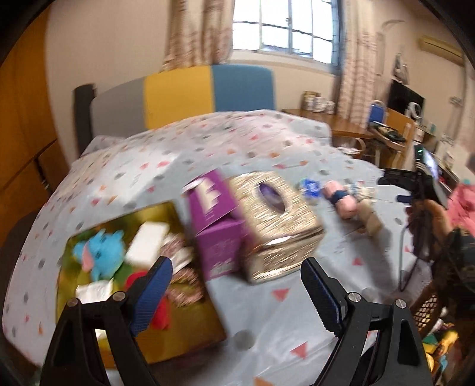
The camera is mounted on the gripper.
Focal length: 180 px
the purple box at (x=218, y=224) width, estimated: 2.4 inches
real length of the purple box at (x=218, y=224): 6.4 inches
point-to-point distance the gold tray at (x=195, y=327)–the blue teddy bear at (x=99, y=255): 7.8 inches
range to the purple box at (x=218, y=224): 8.6 inches
